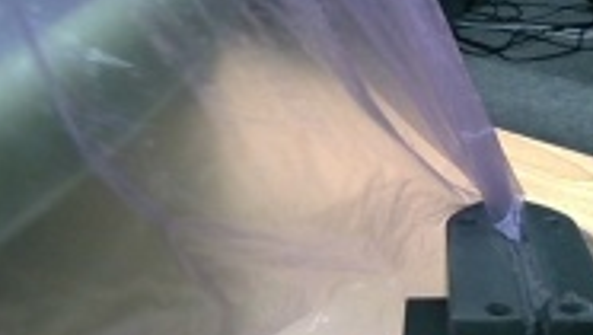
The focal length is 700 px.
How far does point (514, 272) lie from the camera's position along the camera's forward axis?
0.085m

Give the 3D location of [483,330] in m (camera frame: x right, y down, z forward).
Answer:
(0.021, 0.018, 0.074)

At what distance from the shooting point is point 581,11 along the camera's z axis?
1876 millimetres

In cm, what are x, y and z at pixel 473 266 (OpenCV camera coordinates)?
(2.3, 1.3, 8.7)

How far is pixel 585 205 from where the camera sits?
0.330 metres

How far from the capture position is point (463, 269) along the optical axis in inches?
3.42

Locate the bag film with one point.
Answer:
(298, 90)

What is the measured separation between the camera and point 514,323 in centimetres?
7.3

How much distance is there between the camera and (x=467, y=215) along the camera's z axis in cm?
11.4

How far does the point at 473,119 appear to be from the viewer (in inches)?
4.52

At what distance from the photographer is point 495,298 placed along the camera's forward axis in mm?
78
